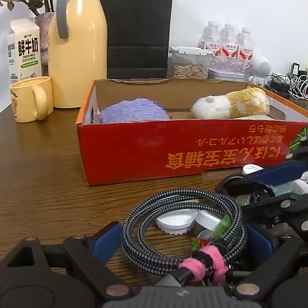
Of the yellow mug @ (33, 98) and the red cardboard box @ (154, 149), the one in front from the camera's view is the red cardboard box.
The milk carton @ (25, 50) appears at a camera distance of 448 mm.
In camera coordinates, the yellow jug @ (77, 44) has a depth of 407 mm.
